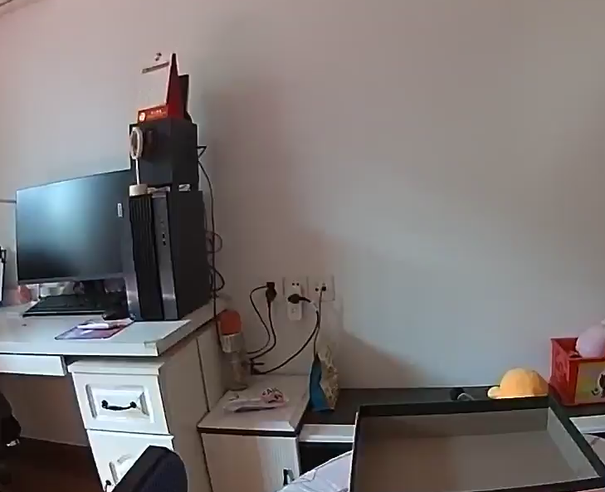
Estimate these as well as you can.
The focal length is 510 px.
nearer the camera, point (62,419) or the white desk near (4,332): The white desk near (4,332).
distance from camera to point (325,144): 5.4 feet.
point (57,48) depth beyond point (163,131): 1.3 feet.
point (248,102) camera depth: 5.6 feet.
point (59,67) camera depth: 6.1 feet.
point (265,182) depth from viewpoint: 5.6 feet.
